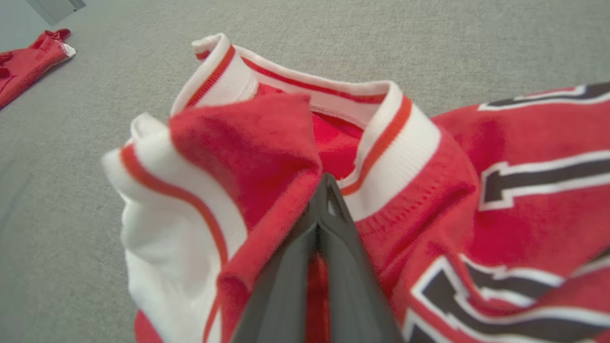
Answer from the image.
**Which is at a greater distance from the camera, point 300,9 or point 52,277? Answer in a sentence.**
Point 300,9 is further.

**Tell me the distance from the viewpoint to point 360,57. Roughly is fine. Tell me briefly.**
Maybe 177 mm.

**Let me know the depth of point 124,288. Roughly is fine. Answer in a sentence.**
That's 144 mm.

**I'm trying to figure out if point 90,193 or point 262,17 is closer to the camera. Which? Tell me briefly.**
Point 90,193, by the look of it.

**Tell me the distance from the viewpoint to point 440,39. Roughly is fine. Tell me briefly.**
About 168 mm from the camera.

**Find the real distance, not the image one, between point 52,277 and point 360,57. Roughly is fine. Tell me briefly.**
Close to 237 mm.

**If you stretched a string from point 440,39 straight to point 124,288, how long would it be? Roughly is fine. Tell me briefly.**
Straight line: 234 mm.

